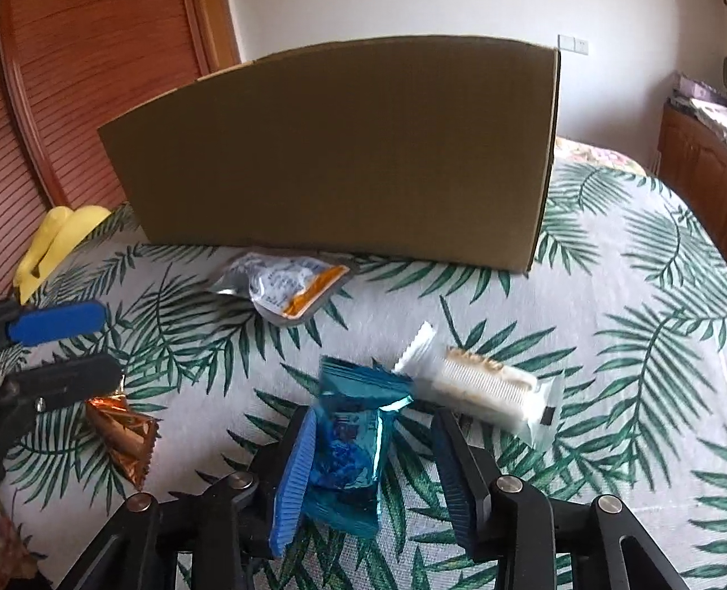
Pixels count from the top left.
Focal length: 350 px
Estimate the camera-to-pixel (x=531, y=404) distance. Around 11.4cm
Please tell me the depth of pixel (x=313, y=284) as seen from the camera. Around 18.6cm
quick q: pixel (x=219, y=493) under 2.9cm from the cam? No
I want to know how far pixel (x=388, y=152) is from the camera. Around 15.7cm
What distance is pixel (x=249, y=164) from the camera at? Around 18.4cm
